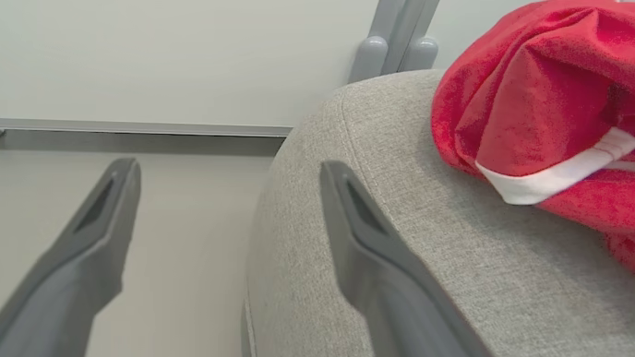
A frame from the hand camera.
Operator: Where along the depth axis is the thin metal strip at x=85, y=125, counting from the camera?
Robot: 61.5cm
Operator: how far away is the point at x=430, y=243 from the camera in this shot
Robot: 24.2cm
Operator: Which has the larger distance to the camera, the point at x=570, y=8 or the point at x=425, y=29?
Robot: the point at x=425, y=29
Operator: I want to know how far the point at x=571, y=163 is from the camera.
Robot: 21.5cm
